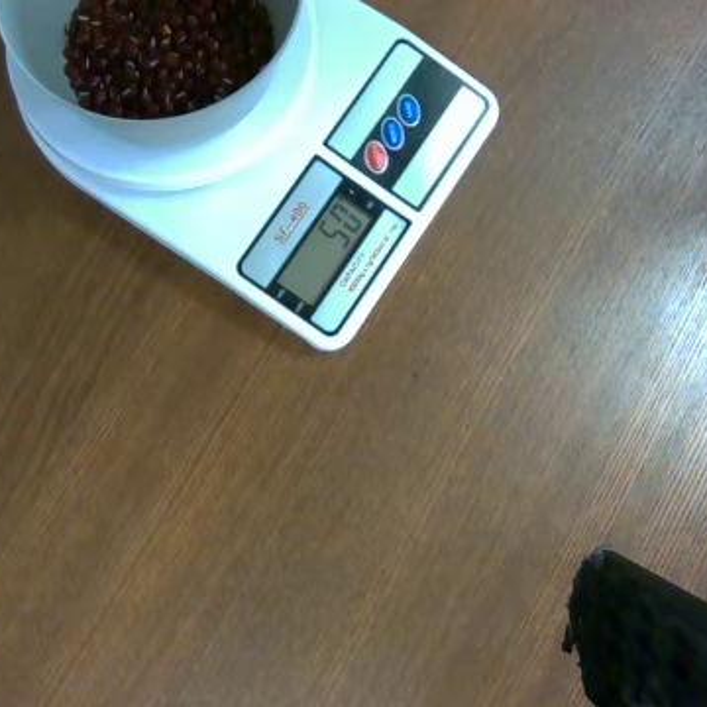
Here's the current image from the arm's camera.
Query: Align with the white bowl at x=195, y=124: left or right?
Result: The white bowl at x=195, y=124? left.
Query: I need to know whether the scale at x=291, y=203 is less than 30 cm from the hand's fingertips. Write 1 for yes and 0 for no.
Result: 1
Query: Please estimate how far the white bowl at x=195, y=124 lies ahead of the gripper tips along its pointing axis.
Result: About 19.1 cm along the axis.
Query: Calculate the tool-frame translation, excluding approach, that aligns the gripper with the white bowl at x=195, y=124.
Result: You'd move 3.4 cm left and 4.4 cm up.
